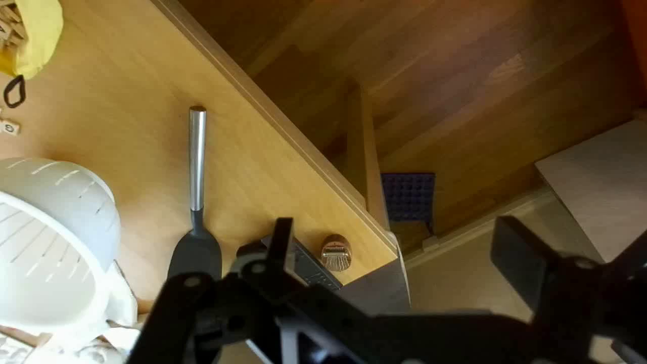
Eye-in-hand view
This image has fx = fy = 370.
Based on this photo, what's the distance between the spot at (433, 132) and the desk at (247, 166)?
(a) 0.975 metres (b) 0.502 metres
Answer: (a)
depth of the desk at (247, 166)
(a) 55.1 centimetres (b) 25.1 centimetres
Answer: (a)
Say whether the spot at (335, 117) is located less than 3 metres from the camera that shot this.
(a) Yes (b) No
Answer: (a)
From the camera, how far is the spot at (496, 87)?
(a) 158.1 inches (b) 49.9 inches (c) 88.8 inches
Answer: (b)
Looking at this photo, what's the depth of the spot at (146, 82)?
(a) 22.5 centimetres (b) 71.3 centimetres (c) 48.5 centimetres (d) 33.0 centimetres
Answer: (c)
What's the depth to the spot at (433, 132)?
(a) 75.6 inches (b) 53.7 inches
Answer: (b)
